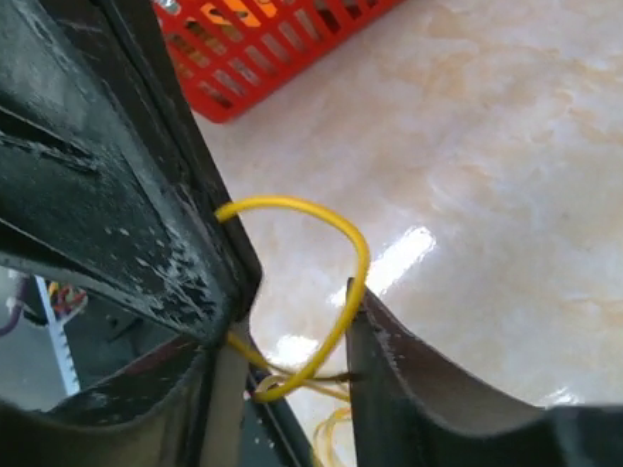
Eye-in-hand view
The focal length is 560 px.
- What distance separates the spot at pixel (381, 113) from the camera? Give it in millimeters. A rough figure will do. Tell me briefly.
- That's 390 millimeters.
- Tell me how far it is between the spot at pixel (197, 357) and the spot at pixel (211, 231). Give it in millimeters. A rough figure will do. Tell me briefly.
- Estimated: 21 millimeters.
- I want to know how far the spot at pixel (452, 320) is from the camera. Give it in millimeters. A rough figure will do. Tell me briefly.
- It's roughly 317 millimeters from the lens.
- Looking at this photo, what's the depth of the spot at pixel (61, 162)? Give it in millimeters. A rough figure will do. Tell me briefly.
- It's about 91 millimeters away.
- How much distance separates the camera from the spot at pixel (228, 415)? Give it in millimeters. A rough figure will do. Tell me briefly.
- Roughly 91 millimeters.
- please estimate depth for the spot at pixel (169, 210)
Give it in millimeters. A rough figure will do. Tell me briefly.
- Roughly 88 millimeters.
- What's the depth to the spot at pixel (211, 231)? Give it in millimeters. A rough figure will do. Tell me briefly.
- Roughly 94 millimeters from the viewpoint.
